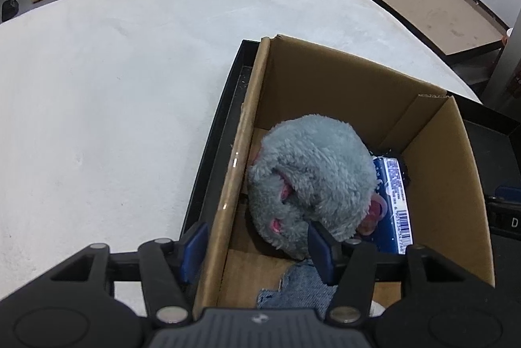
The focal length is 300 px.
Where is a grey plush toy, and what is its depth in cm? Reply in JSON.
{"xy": [311, 186], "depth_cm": 15.2}
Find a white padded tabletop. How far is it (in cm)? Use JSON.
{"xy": [83, 90], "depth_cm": 28.8}
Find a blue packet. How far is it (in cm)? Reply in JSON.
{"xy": [398, 198], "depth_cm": 17.6}
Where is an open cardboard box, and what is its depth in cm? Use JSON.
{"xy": [445, 179], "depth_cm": 18.2}
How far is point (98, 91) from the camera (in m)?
0.29
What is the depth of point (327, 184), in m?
0.15
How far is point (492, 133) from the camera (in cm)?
32.2
